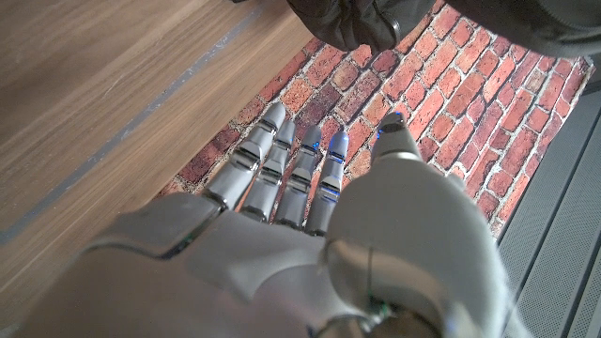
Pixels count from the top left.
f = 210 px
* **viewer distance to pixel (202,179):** 542 mm
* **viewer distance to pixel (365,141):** 637 mm
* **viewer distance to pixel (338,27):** 289 mm
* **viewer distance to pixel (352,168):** 625 mm
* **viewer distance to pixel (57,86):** 176 mm
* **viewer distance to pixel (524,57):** 785 mm
